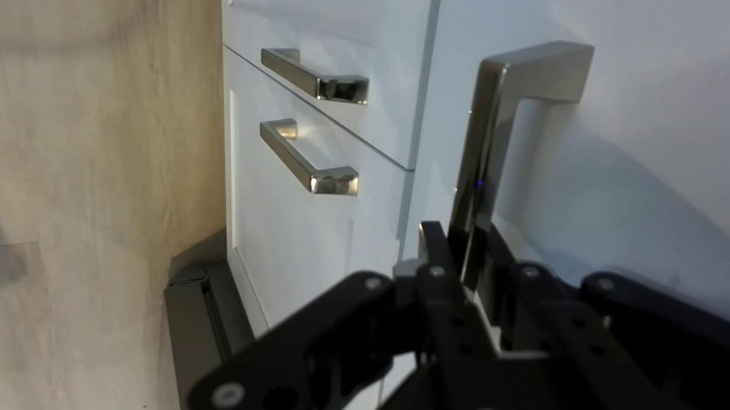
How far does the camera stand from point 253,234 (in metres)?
0.618

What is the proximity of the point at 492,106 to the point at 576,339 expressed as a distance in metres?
0.064

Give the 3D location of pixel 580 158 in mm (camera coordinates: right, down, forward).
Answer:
(64, -14, 134)

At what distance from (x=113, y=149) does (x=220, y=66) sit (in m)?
0.228

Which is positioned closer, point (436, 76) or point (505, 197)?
point (505, 197)

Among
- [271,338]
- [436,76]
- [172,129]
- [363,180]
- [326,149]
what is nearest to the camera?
[271,338]

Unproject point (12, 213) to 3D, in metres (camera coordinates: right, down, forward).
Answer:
(-0.571, 0.013, 0.744)

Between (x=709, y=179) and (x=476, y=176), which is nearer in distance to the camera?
(x=709, y=179)

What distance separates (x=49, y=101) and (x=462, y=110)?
75.1 centimetres

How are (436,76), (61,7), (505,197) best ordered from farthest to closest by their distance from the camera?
(61,7) → (436,76) → (505,197)

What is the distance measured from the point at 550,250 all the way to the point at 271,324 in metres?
0.481

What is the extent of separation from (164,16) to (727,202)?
0.798 metres

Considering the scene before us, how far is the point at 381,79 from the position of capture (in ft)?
0.764

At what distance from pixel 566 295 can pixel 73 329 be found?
39.03 inches

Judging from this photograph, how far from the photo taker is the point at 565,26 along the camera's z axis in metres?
0.132

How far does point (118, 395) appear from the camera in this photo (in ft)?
3.188

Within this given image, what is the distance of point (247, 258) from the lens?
693mm

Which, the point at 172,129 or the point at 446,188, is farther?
the point at 172,129

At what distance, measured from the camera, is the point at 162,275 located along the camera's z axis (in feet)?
2.963

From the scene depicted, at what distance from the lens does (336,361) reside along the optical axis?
0.338 ft

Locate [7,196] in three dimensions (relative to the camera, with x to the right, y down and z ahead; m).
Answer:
(-0.568, -0.014, 0.731)

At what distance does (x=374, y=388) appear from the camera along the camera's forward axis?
28.5cm

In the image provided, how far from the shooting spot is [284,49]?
367 millimetres
